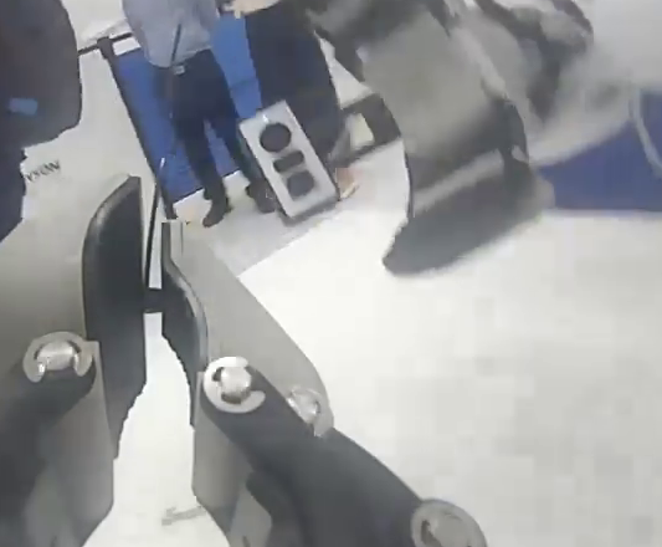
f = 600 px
1. Which would the camera see as farther away: the point at (178,429) or the point at (555,460)?
That would be the point at (178,429).
2. In this picture, how far from the camera is the point at (558,308)? Report lengths in mm.
Looks like 541 mm.
3. Along the viewing direction, how far away is the point at (434,112)? Report lengths in mm.
Depth: 269 mm.
4. How long would a straight line from the point at (571,400) to the point at (434,112) be? Report lengths in mm.
Roughly 250 mm.
5. The point at (571,400) farther than the point at (205,376) by? Report lengths in mm.
Something like 351 mm.
